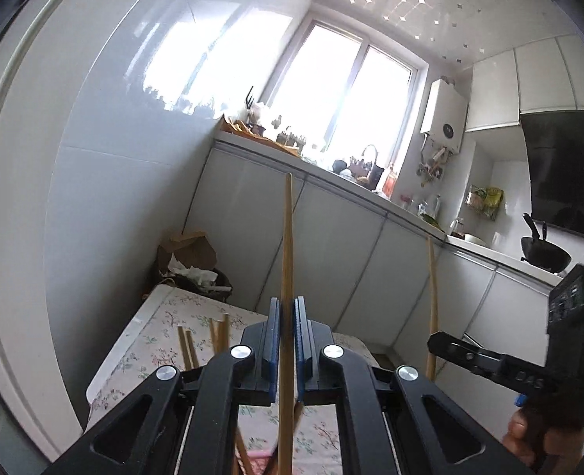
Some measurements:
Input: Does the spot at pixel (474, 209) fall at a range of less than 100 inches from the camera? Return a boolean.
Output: True
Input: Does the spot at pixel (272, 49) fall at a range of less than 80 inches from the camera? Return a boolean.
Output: True
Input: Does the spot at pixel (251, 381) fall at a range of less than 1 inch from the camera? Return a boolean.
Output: False
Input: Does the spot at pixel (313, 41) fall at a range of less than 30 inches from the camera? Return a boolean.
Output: False
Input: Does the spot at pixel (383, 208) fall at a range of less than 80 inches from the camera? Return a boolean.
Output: True
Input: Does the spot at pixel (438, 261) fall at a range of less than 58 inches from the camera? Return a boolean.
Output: True
